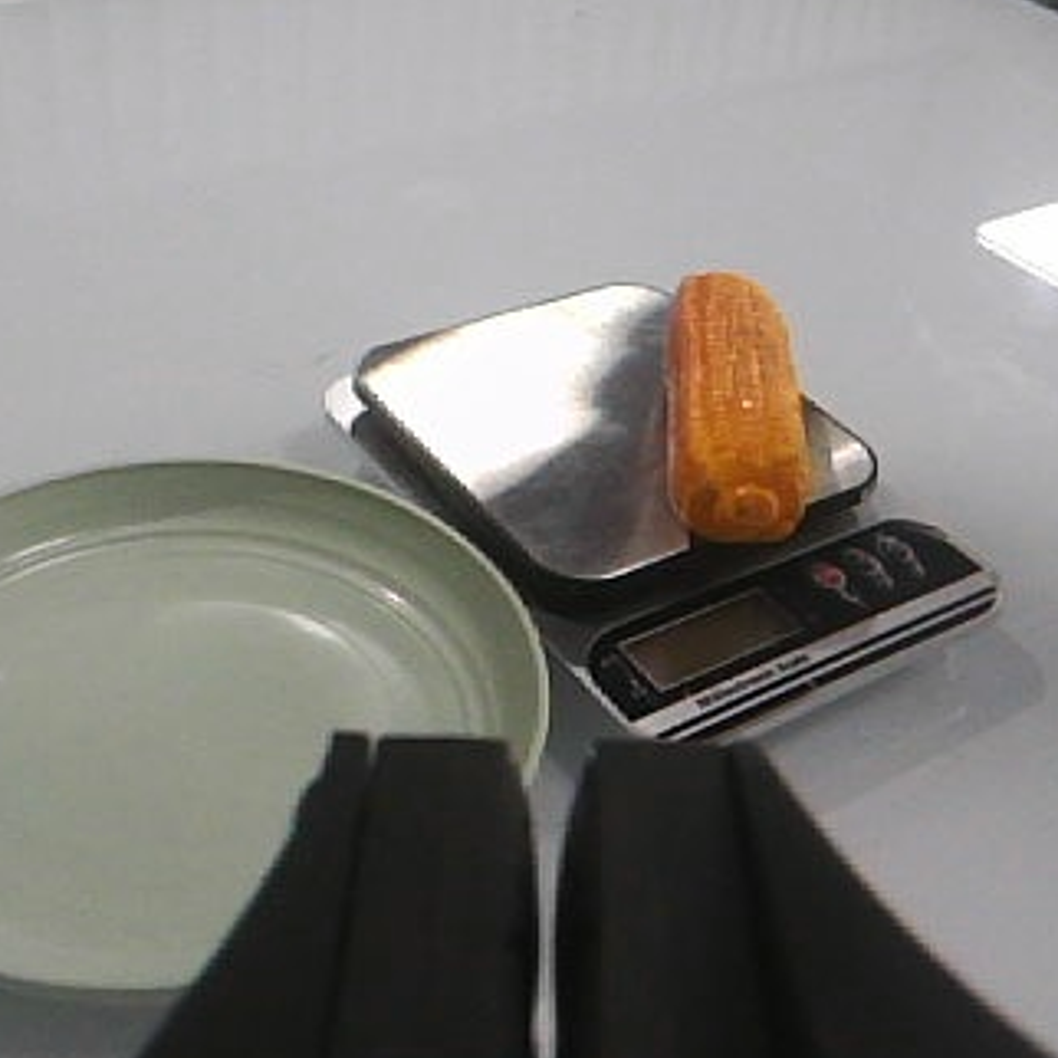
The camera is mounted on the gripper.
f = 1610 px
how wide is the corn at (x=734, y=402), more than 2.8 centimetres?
yes
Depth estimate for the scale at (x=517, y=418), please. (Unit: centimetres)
I'd estimate 52.9 centimetres.
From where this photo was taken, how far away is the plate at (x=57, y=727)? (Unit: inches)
The plate at (x=57, y=727) sits about 17.4 inches away.
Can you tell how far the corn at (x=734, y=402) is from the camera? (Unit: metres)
About 0.479 metres from the camera.
